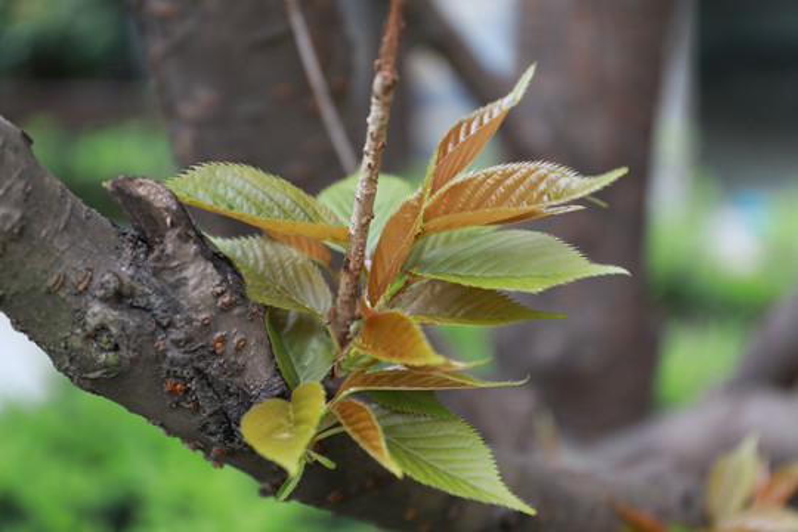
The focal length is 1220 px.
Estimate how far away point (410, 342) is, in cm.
32.8
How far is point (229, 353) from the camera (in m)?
0.362
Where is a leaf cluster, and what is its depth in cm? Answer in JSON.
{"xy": [398, 299], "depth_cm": 37.7}
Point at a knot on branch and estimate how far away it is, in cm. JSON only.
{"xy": [151, 207], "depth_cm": 34.8}
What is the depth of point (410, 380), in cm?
35.1
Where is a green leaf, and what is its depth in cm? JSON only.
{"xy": [510, 262], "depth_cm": 36.3}
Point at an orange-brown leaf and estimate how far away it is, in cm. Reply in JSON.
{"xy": [509, 194], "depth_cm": 35.2}
